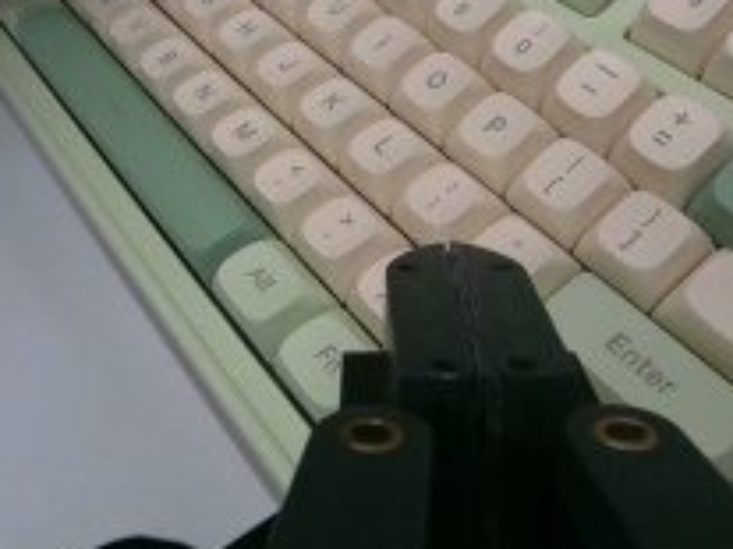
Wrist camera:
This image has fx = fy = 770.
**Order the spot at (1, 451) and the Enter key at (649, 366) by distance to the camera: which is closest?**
Enter key at (649, 366)

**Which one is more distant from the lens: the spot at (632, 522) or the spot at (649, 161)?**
spot at (649, 161)

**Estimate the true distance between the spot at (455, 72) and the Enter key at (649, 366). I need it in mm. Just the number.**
76

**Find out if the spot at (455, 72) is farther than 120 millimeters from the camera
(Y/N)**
Y.

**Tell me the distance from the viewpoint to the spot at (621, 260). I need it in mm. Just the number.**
133

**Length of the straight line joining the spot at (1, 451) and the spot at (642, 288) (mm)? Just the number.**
144

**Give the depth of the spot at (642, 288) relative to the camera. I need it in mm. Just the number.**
131

